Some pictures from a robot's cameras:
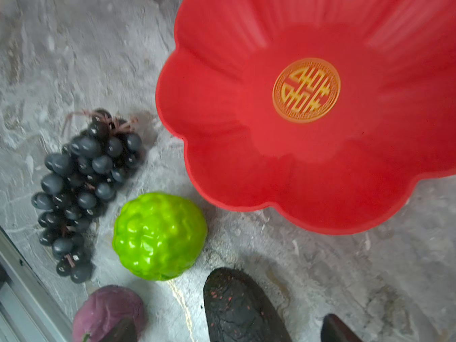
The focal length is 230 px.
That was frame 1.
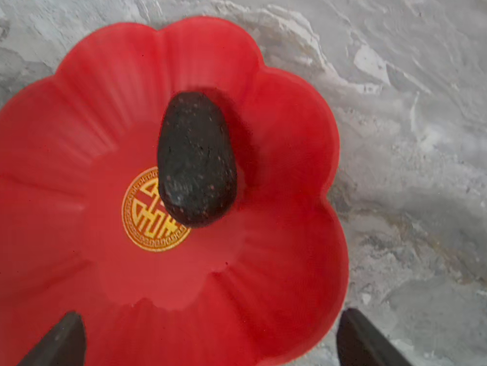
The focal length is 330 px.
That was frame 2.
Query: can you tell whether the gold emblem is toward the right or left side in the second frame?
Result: left
